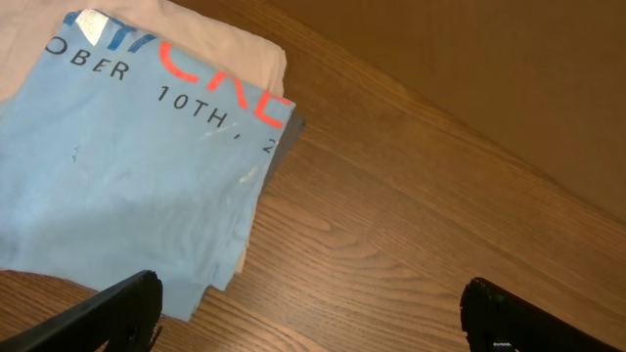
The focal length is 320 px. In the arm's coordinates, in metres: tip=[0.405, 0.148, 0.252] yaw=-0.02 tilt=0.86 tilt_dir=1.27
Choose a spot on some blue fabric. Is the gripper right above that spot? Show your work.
Blue fabric: pixel (131, 180)
Where the gripper would land: (237, 293)
Offset right in the image: about -0.101 m
Offset up in the image: about 0.087 m
Image right, in the arm's axes = (cos(yaw), sin(yaw)) = (cos(-0.02), sin(-0.02)) = (1.000, -0.020)
Image up, in the arm's axes = (-sin(yaw), cos(yaw)) = (0.020, 1.000)
Move = offset right * image right + offset up * image up = -0.101 * (1.000, -0.020) + 0.087 * (0.020, 1.000) = (-0.099, 0.089) m
Goal = tip + move = (0.405, 0.148) + (-0.099, 0.089) = (0.306, 0.237) m
Distance to move = sqrt((-0.099)^2 + 0.089^2) = 0.133 m
Lined up (within 0.02 m)? 0.133 >= 0.02, so no
